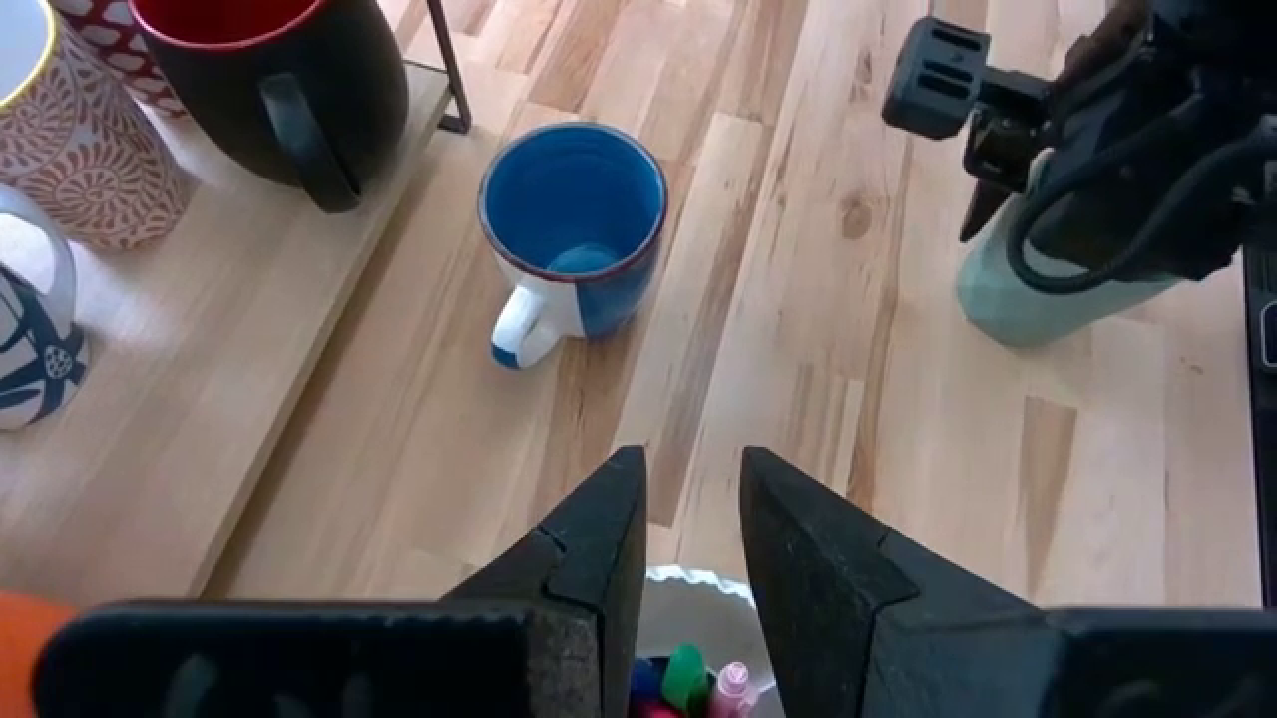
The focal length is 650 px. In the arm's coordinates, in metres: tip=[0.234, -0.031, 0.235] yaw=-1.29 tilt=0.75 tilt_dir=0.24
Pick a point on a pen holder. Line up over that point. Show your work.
Pen holder: at (699, 611)
Spot straight below the gripper: (649, 586)
Offset right in the picture ≈ 0.013 m
Offset up in the picture ≈ -0.017 m
Picture right, in the arm's axes = (cos(yaw), sin(yaw)) = (cos(-1.29), sin(-1.29)) = (0.277, -0.961)
Picture up, in the arm's axes = (-sin(yaw), cos(yaw)) = (0.961, 0.277)
Move = offset right * picture right + offset up * picture up = 0.013 * (0.277, -0.961) + (-0.017) * (0.961, 0.277) = (-0.013, -0.017) m
Target = tip + move = (0.234, -0.031) + (-0.013, -0.017) = (0.221, -0.048) m
Distance to move = sqrt((-0.013)^2 + (-0.017)^2) = 0.021 m
Lined up already (within 0.02 m)? 0.021 >= 0.02, so no
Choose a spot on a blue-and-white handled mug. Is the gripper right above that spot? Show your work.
Blue-and-white handled mug: at (573, 196)
Spot straight below the gripper: (649, 586)
Offset right in the picture ≈ -0.043 m
Offset up in the picture ≈ 0.194 m
Picture right, in the arm's axes = (cos(yaw), sin(yaw)) = (cos(-1.29), sin(-1.29)) = (0.277, -0.961)
Picture up, in the arm's axes = (-sin(yaw), cos(yaw)) = (0.961, 0.277)
Move = offset right * picture right + offset up * picture up = -0.043 * (0.277, -0.961) + 0.194 * (0.961, 0.277) = (0.175, 0.095) m
Target = tip + move = (0.234, -0.031) + (0.175, 0.095) = (0.409, 0.064) m
Distance to move = sqrt(0.175^2 + 0.095^2) = 0.199 m
Lined up (within 0.02 m)? 0.199 >= 0.02, so no
